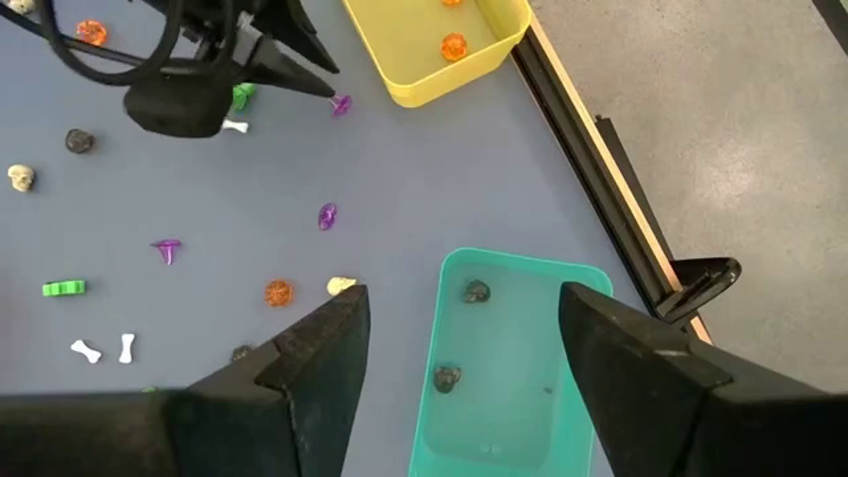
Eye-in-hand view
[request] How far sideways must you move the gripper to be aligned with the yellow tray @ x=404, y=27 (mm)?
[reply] Roughly 27 millimetres to the left for the yellow tray @ x=404, y=27.
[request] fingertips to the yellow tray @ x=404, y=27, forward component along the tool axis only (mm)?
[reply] Still 345 millimetres.
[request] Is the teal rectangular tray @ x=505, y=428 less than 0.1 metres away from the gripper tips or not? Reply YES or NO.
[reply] NO
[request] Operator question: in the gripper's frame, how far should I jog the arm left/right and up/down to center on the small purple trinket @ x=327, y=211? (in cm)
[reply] To center the small purple trinket @ x=327, y=211 on the tool axis, the gripper moves 9.4 centimetres to the left and 5.7 centimetres down.
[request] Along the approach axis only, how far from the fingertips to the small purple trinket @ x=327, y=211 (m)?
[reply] 0.271 metres along the approach axis.
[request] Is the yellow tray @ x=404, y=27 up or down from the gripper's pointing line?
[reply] In gripper coordinates, the vertical direction toward the yellow tray @ x=404, y=27 is up.
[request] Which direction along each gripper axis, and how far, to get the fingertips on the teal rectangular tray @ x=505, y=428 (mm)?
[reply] Measured from the fingertips in the gripper's frame, the teal rectangular tray @ x=505, y=428 lies 61 millimetres to the right, 226 millimetres down and 191 millimetres forward.
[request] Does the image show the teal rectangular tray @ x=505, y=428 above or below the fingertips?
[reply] The teal rectangular tray @ x=505, y=428 appears below the fingertips in the image.
